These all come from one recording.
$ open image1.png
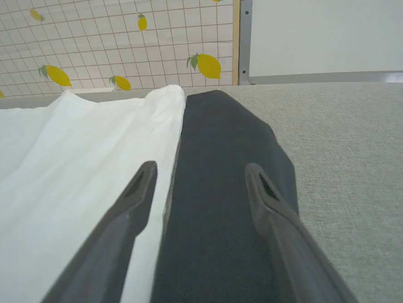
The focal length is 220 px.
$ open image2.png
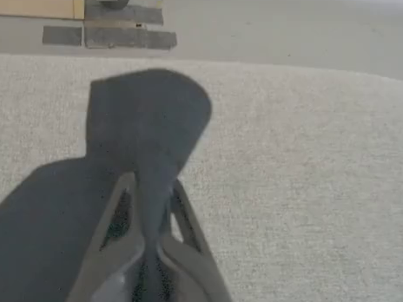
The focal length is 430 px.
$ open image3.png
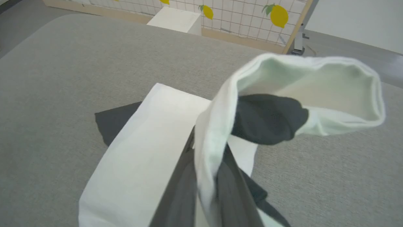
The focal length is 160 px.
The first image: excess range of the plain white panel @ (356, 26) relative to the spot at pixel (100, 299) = 29.3 inches
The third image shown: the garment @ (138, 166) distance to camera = 8.6 inches
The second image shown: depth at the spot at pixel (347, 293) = 9.3 inches
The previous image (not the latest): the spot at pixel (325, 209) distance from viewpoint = 10.5 inches
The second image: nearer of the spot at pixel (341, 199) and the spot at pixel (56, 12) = The spot at pixel (341, 199)
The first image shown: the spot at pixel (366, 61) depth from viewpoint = 34.6 inches
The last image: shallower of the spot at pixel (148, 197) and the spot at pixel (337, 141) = The spot at pixel (148, 197)
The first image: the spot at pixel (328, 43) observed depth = 33.2 inches
